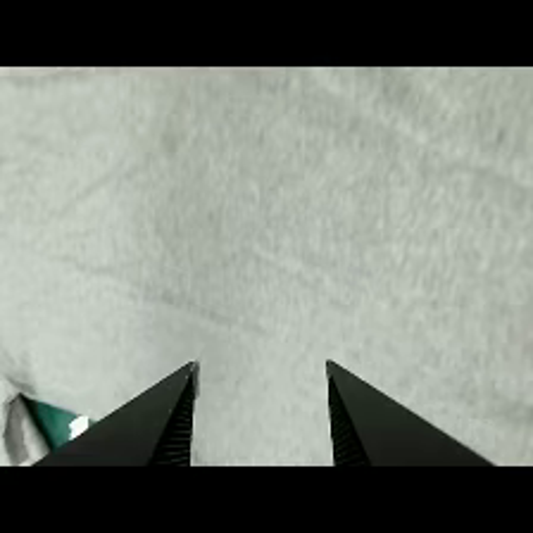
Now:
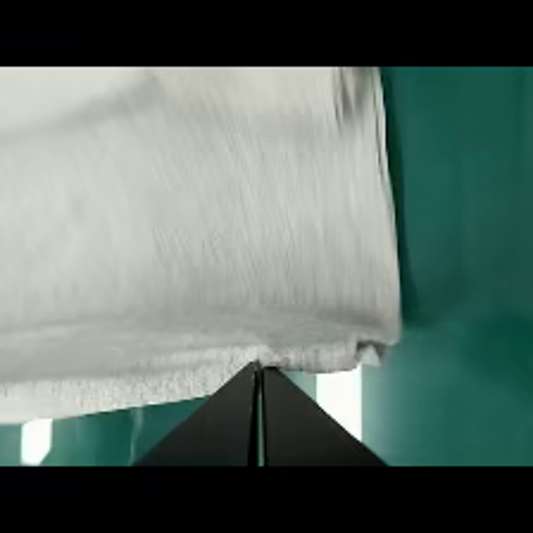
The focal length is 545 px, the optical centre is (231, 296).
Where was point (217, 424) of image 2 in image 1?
on the gripper
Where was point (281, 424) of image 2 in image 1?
on the gripper
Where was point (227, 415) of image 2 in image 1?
on the gripper
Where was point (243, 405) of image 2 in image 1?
on the gripper
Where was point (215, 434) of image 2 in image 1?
on the gripper
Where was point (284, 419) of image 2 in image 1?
on the gripper
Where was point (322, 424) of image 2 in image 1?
on the gripper
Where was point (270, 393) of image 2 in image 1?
on the gripper
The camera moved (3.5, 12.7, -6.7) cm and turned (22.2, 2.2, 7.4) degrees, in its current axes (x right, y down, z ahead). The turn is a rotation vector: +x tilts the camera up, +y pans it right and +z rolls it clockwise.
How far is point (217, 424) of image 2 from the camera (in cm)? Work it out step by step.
Match in image 1: it moves with the camera, so can't triangulate
Estimated depth ≈ 12.1 cm
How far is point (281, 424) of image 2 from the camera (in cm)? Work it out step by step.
Match in image 1: it moves with the camera, so can't triangulate
Estimated depth ≈ 12.4 cm
